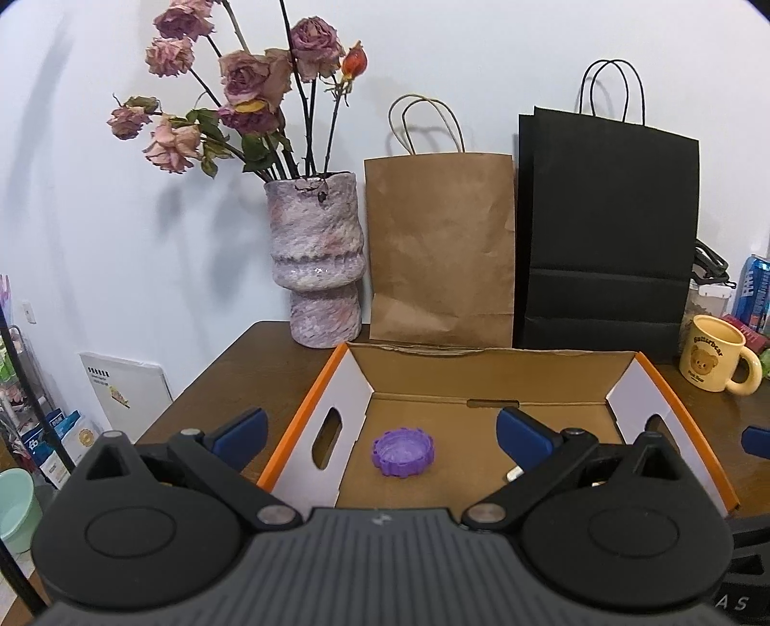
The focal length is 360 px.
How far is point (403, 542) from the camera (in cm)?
5.2
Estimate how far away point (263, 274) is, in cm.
61.8
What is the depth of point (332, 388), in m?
0.326
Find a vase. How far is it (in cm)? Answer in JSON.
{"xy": [316, 233], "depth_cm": 43.9}
